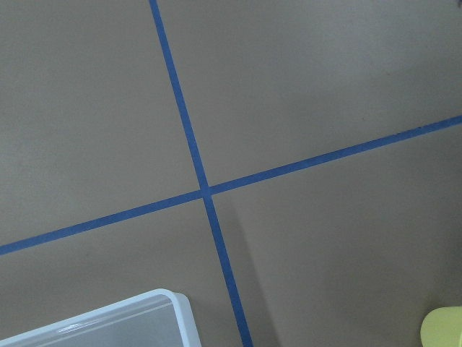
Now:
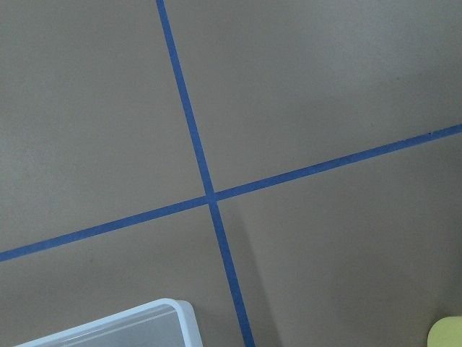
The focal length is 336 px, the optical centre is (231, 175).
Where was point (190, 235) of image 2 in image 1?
[185, 228]
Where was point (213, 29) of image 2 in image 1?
[207, 25]
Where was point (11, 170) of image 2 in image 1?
[6, 166]
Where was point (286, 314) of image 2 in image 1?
[280, 305]
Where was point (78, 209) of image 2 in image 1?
[73, 203]
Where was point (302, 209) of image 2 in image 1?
[295, 202]
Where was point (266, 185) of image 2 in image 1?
[260, 179]
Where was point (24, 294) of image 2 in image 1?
[20, 288]
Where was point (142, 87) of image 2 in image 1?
[137, 83]
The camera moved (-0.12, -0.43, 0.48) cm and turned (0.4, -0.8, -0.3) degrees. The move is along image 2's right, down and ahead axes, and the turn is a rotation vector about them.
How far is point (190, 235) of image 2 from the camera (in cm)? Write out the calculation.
In image 1: (185, 228)
Lens distortion: small
With the camera's turn undone = (185, 228) rotated by (-0.4, 0.8, 0.3) degrees = (189, 230)
Shift in y = 230 - 235 = -5 px, too small to triangulate
Depth by eye ~ 36.9 cm
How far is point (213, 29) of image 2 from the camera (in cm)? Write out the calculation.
In image 1: (207, 25)
Lens distortion: small
With the camera's turn undone = (207, 25) rotated by (-0.4, 0.8, 0.3) degrees = (213, 28)
Shift in y = 28 - 29 = -1 px, too small to triangulate
Depth by eye ~ 43.4 cm
